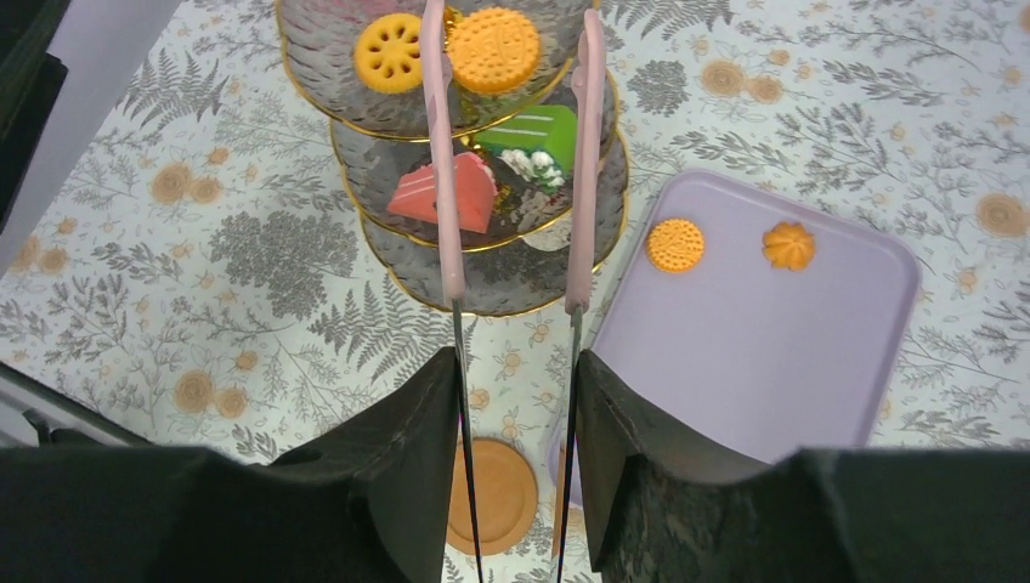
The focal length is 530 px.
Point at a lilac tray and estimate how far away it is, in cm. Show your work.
Location: (752, 345)
Opposite edges: (624, 276), (891, 371)
Size in the image = sqrt((891 - 624)^2 + (371 - 276)^2) = 283 px
Actual size: about 22.3 cm
Distance from the camera = focal length * actual size / size in the image = 530 * 22.3 / 283 = 41.8 cm
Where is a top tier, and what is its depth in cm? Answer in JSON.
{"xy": [323, 24], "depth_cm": 26.5}
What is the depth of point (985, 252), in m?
0.433
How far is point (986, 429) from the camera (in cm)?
40.1
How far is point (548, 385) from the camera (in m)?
0.446
